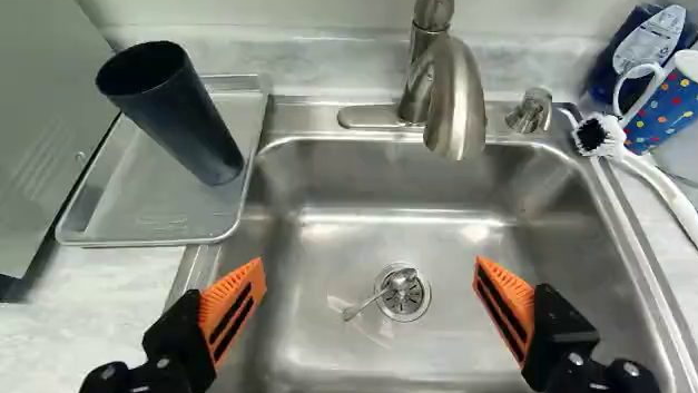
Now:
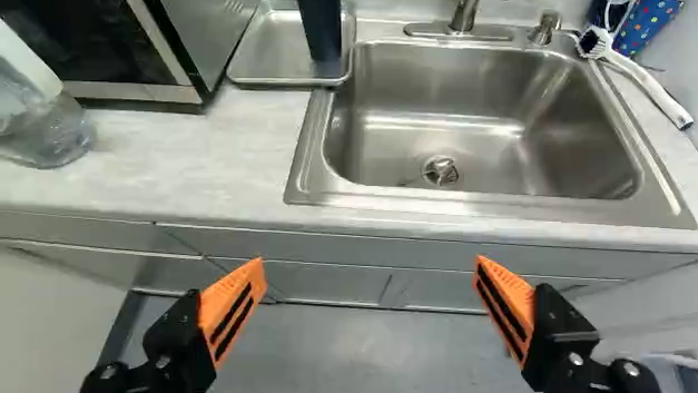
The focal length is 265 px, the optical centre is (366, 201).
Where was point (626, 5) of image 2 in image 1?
[644, 81]
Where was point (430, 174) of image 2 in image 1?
[387, 294]
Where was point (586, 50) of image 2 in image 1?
[587, 147]
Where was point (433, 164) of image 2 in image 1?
[391, 279]
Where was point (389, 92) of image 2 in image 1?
[330, 188]
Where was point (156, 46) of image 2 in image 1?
out of view
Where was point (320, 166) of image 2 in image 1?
hidden
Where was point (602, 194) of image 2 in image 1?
hidden
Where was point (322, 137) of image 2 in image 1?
hidden
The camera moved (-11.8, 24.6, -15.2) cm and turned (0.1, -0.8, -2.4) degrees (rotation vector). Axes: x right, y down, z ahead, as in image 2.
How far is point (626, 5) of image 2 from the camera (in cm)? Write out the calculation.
Same point in image 1: (644, 81)
Lens distortion: too large to triangulate
Depth ≈ 52.2 cm
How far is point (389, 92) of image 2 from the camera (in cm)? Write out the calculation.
Same point in image 1: (330, 188)
Lens distortion: small
Corrected for the turn = (330, 188) rotated by (-0.1, 0.8, 2.4) degrees = (334, 187)
Disparity in y = 187 - 92 = 95 px
Pixels from centre = 187 - 201 = -14 px
Depth = (focal length × move down - pixels from centre × move ahead) / disparity = (265 × 24.6 - (-14) × (-15.2)) / 95 = (6519 - 212.8) / 95 = 6306.2 / 95 = 66.4 cm
